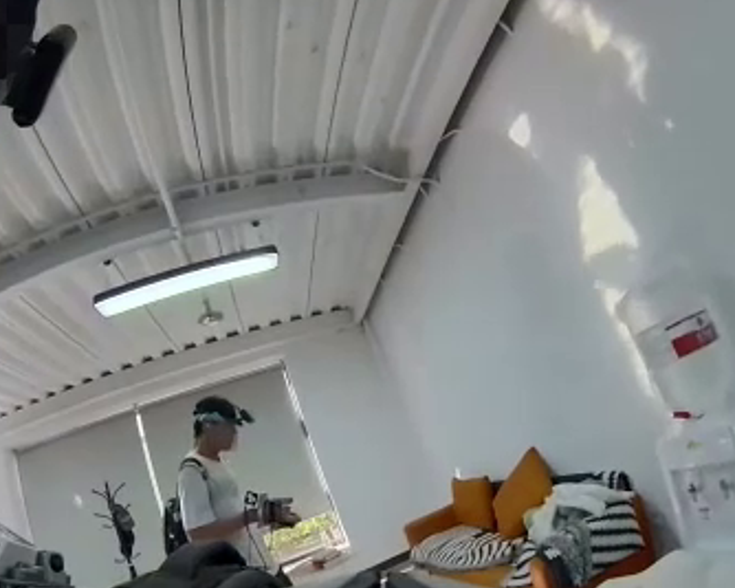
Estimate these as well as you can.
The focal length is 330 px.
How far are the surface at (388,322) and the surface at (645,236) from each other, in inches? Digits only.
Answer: 99.8
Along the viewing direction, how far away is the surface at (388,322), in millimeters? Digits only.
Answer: 3401
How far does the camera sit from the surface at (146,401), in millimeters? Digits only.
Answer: 3079
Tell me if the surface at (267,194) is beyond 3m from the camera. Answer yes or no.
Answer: no
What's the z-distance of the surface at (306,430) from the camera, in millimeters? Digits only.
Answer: 3165
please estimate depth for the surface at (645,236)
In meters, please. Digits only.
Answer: 1.067
